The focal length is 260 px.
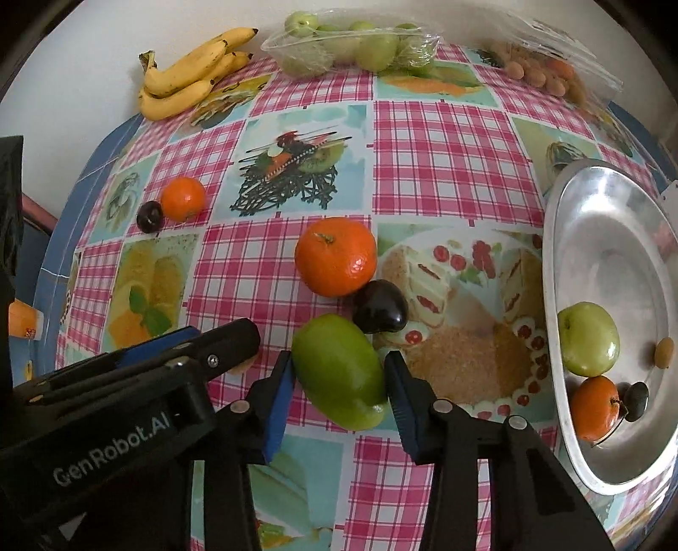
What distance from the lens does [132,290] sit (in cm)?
17.9

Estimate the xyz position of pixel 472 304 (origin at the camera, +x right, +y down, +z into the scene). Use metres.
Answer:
(0.073, 0.007, 0.127)

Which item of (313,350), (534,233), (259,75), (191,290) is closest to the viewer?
(313,350)

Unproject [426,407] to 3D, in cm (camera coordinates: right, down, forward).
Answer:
(2.9, 3.8, 7.6)

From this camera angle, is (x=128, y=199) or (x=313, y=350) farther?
(x=128, y=199)

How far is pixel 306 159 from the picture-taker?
0.578 feet

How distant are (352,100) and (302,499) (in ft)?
0.99

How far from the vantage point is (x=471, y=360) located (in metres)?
0.12

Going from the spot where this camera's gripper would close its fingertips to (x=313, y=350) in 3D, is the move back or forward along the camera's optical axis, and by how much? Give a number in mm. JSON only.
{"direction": "back", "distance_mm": 27}

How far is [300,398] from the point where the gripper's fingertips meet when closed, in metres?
0.03

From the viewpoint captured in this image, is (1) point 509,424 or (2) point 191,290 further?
(2) point 191,290

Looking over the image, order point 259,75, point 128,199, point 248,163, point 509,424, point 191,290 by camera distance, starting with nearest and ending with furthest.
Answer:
point 509,424
point 191,290
point 248,163
point 128,199
point 259,75

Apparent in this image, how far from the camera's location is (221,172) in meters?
0.19

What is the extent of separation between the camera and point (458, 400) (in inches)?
4.53

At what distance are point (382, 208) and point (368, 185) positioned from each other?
2.1cm

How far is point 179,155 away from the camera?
0.22 m

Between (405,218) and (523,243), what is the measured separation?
78mm

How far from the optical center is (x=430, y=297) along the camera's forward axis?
0.13 m

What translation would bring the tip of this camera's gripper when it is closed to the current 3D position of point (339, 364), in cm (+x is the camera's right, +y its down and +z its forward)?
(0.0, -0.8, -3.1)

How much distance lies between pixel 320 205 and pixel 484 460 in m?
0.18

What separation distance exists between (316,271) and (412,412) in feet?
0.23

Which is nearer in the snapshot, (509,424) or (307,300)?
(509,424)

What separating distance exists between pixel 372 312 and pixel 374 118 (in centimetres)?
16.2

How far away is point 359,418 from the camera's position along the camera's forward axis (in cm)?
9.7

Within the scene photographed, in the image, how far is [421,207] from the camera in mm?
148

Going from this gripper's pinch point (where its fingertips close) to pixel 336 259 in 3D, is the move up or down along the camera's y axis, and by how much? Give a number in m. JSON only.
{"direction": "up", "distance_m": 0.050}

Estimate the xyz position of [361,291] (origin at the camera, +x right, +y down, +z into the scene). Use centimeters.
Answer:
(1.1, 0.0, 12.3)
